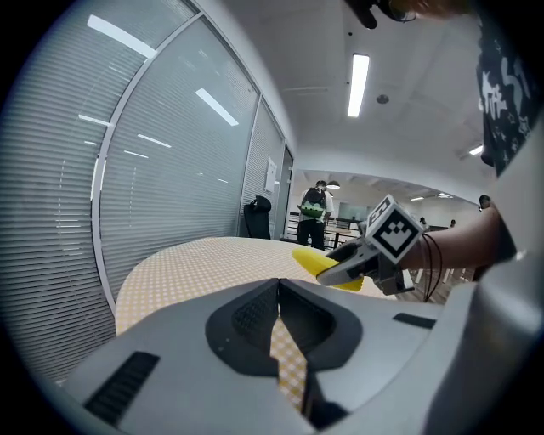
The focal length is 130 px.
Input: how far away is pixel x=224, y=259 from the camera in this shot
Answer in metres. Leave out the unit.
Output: 0.53
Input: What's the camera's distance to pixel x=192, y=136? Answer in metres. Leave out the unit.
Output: 0.65
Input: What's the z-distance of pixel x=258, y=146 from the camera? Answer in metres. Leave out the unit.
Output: 1.42
